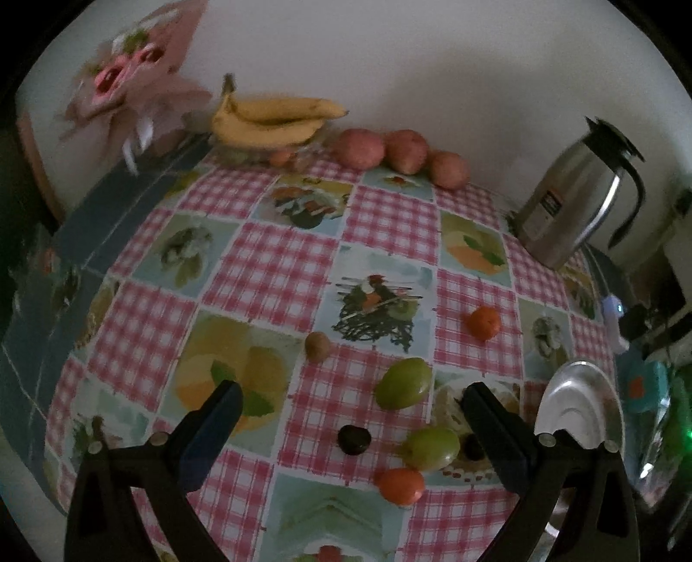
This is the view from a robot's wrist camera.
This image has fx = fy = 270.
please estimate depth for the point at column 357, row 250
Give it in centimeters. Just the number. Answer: 30.8
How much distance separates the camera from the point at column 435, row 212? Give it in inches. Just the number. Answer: 14.3
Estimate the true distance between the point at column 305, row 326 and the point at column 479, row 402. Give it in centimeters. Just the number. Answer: 18.9
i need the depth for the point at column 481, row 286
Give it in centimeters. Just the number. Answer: 31.0
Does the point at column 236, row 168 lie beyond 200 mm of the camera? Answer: yep
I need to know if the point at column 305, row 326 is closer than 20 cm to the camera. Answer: nope
